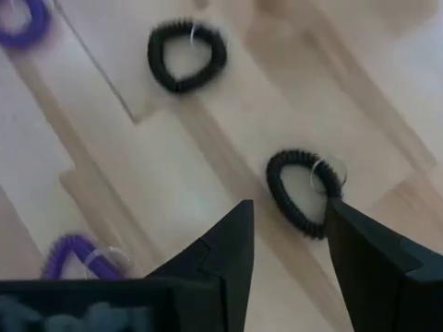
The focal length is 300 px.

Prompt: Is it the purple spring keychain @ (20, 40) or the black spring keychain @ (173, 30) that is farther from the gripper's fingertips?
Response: The purple spring keychain

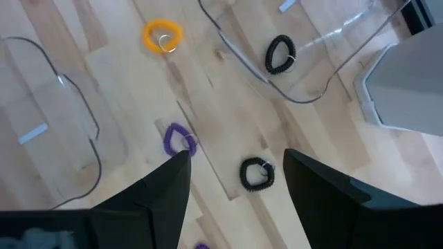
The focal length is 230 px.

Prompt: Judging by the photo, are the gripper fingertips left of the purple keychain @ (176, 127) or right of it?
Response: Right

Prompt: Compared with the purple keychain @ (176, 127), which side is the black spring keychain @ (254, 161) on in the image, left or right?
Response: Right

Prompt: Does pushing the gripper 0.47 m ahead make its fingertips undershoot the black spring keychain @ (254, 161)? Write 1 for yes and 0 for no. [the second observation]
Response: 0

